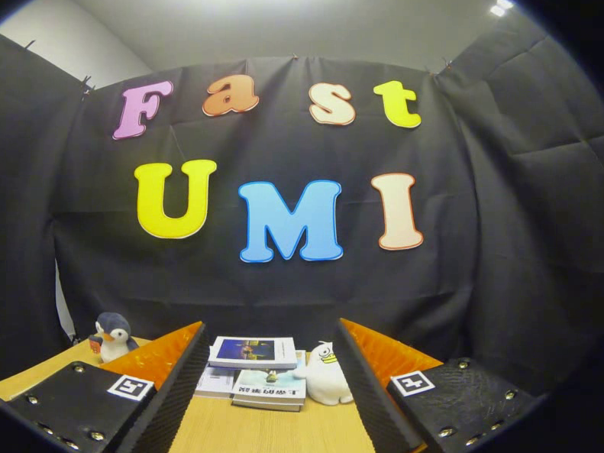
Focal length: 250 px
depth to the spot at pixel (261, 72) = 931 mm
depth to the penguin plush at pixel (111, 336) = 456 mm
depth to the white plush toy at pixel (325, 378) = 482 mm
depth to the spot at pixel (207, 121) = 895 mm
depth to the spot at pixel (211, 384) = 501 mm
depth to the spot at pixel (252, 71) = 927 mm
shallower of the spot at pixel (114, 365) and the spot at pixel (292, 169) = the spot at pixel (114, 365)
